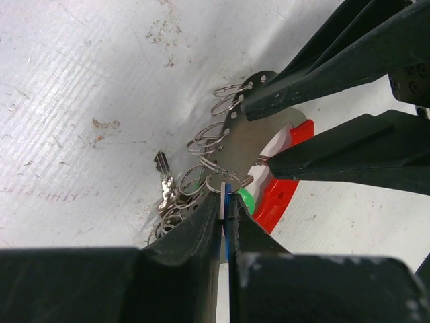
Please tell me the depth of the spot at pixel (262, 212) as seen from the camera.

21.9 centimetres.

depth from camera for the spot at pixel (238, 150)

20.1 centimetres.

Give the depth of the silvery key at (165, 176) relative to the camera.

19.7 centimetres.

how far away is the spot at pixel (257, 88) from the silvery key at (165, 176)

8.6 centimetres.

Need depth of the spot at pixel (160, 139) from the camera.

18.9 centimetres.

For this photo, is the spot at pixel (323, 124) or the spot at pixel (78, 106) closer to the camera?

The spot at pixel (78, 106).

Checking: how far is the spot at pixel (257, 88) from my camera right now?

19.4 centimetres.

